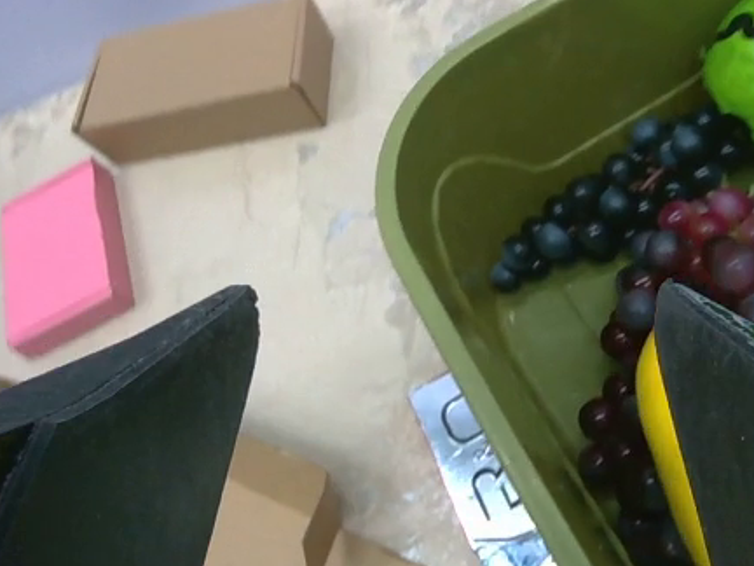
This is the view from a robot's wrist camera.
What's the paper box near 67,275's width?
8.8cm

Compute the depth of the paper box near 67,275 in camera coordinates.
47.0cm

